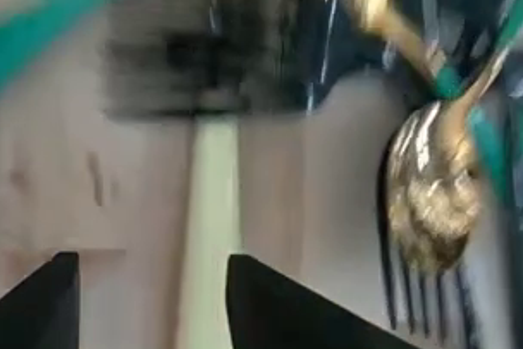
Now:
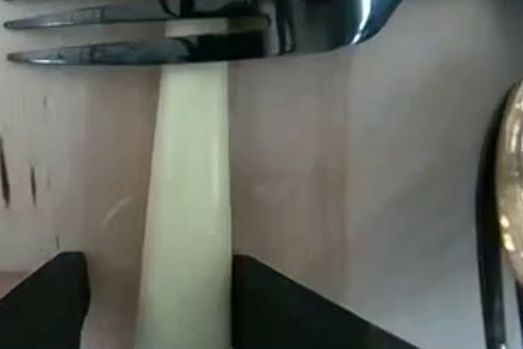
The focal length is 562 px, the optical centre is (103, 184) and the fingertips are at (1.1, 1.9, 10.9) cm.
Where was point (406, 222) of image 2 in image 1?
[336, 215]
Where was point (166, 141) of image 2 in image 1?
[200, 168]
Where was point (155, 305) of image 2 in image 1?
[193, 275]
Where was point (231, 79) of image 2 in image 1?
[239, 128]
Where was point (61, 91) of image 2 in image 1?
[134, 131]
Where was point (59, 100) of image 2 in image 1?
[133, 137]
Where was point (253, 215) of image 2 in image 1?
[248, 211]
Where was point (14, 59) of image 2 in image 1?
[104, 109]
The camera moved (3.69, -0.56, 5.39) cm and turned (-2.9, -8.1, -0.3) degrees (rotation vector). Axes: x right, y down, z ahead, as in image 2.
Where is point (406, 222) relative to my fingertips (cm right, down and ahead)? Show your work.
Same point in image 1: (336, 215)
Lens distortion: small
Corrected for the turn = (336, 215) rotated by (2.9, 8.1, 0.3) degrees = (435, 189)
Shift in y = 189 − 222 = -33 px
Pixels from centre = 189 − 184 = 5 px
Depth = (focal length × move down − pixels from centre × move ahead) ÷ shift = (562 × (-0.56) − 5 × 5.39) ÷ (-33) = (-314.72 − 26.95) ÷ (-33) = -341.67 ÷ (-33) = 10.4 cm
Right of the camera = (x − centre x) × depth ÷ focal length = (406 − 103) × 10.4 ÷ 562 = 5.6 cm
Down from the camera = (y − centre y) × depth ÷ focal length = (222 − 184) × 10.4 ÷ 562 = 0.7 cm
From the fingertips = (right, down, depth) − fingertips = (5.6, 0.7, 10.4) − (1.1, 1.9, 10.9) = (4.5, -1.2, -0.5) cm
Is that point where the fingertips would close? maybe
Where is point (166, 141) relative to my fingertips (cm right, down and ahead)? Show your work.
Same point in image 1: (200, 168)
Lens distortion: small
Corrected for the turn = (200, 168) rotated by (2.9, 8.1, 0.3) degrees = (285, 139)
Shift in x = 285 − 166 = 119 px
Pixels from centre = 285 − 103 = 182 px
Depth = (focal length × move right − pixels from centre × move ahead) ÷ shift = (562 × 3.69 − 182 × 5.39) ÷ 119 = (2073.78 − 980.98) ÷ 119 = 1092.8 ÷ 119 = 9.2 cm
Right of the camera = (x − centre x) × depth ÷ focal length = (166 − 103) × 9.2 ÷ 562 = 1.0 cm
Down from the camera = (y − centre y) × depth ÷ focal length = (141 − 184) × 9.2 ÷ 562 = -0.7 cm
From the fingertips = (right, down, depth) − fingertips = (1.0, -0.7, 9.2) − (1.1, 1.9, 10.9) = (-0.1, -2.6, -1.7) cm
Is that point where the fingertips would close? no
